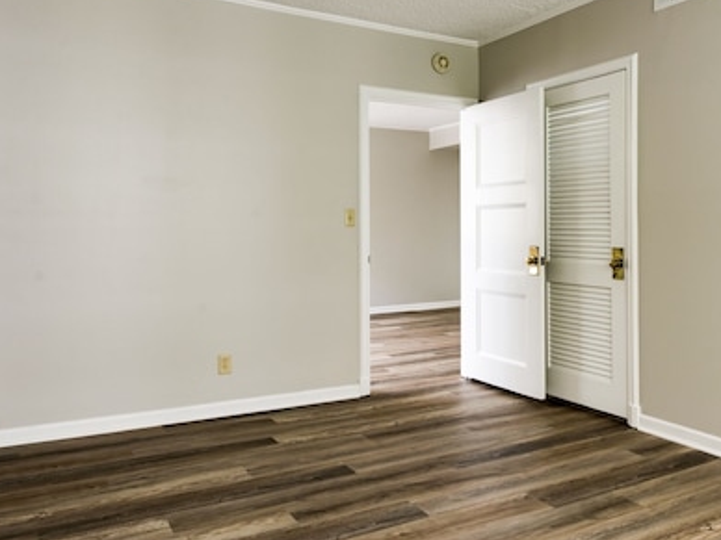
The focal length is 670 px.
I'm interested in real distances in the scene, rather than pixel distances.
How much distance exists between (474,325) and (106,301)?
2.51 m

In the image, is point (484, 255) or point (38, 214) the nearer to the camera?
point (38, 214)

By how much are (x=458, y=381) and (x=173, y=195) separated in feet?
7.99

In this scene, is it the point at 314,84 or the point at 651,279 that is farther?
the point at 314,84

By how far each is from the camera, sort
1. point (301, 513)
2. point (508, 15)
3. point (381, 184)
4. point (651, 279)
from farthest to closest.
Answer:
point (381, 184)
point (508, 15)
point (651, 279)
point (301, 513)

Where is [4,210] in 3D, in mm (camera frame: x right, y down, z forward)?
(-1814, -316, 3625)

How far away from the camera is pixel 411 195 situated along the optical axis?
9.32 m

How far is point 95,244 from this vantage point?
3.84 metres

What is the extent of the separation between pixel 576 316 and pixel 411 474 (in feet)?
5.38

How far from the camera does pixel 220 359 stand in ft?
13.8

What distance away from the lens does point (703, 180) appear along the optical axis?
10.6 ft

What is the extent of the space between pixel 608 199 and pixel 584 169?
11.0 inches

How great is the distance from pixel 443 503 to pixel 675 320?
5.36 feet

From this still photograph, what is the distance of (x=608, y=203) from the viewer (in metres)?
3.84

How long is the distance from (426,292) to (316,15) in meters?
5.62

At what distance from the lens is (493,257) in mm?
4731

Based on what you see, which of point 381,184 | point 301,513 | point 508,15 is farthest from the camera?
point 381,184

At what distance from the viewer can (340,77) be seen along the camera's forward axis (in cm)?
446

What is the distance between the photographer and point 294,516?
9.00ft

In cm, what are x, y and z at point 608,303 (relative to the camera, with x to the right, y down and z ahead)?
(149, 20, 389)

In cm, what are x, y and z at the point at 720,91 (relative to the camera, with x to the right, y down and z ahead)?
(179, -89, 311)

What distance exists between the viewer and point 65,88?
373 centimetres

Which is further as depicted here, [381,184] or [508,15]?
[381,184]
